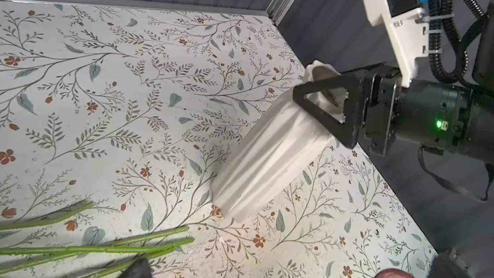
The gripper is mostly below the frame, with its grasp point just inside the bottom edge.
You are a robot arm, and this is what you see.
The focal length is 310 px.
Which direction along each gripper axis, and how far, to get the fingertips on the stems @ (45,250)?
left: 24.0 cm, then down: 17.5 cm, then forward: 15.1 cm

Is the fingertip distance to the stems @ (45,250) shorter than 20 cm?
no

